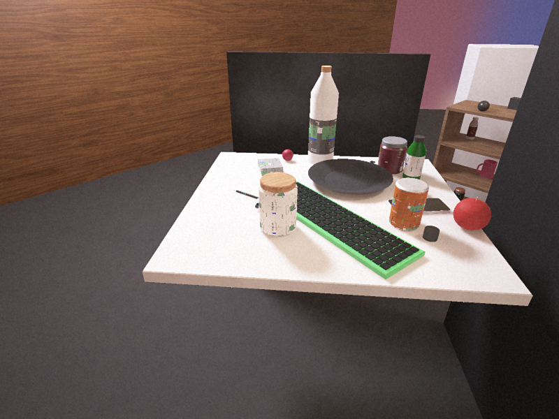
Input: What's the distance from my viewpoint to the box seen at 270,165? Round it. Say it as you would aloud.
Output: one hundred eleven centimetres
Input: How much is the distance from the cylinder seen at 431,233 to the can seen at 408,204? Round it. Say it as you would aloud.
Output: eight centimetres
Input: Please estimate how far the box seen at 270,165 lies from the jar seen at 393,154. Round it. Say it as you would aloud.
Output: thirty-nine centimetres
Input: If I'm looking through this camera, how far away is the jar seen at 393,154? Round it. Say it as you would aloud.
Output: one hundred eight centimetres
